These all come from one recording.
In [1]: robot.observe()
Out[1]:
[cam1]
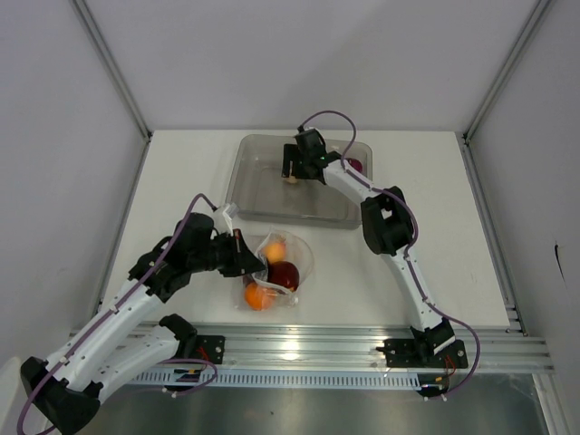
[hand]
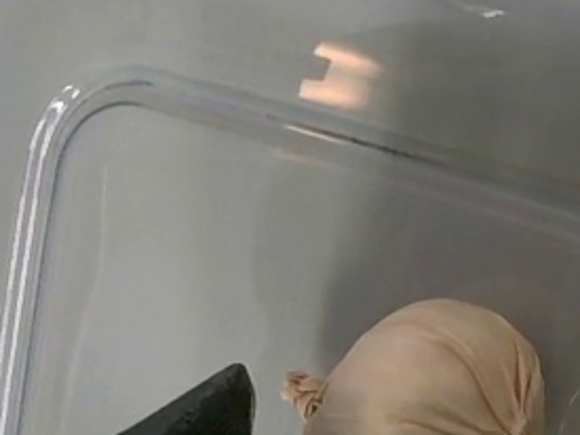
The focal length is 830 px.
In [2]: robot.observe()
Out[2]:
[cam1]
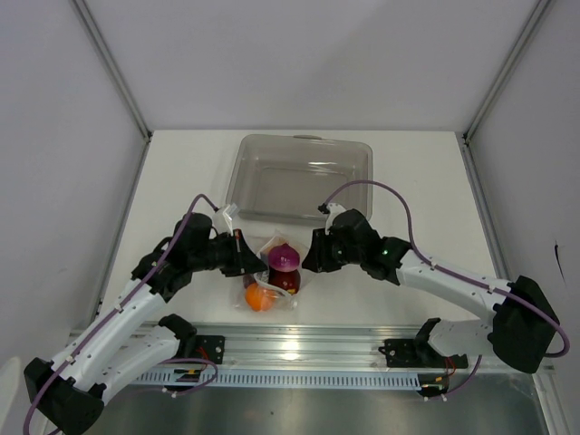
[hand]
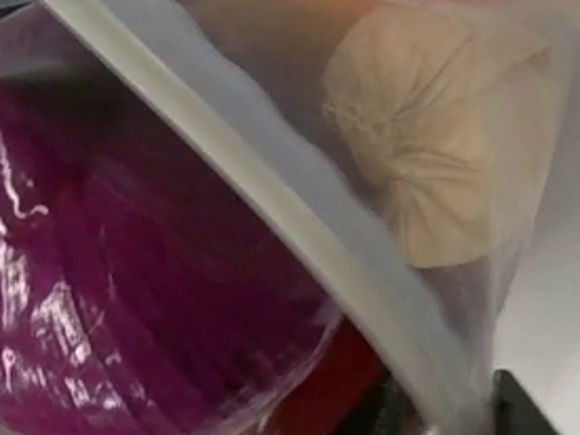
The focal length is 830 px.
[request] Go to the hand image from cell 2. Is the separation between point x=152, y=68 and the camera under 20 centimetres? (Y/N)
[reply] Y
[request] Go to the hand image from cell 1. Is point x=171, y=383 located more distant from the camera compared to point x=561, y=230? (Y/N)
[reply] Y
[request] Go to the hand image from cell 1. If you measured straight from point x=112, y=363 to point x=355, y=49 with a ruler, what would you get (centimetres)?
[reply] Approximately 9 centimetres.
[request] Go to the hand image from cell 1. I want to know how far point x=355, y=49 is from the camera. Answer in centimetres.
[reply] Point x=355, y=49 sits about 17 centimetres away.
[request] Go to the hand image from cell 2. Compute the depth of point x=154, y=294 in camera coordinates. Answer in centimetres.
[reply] It's 11 centimetres away.
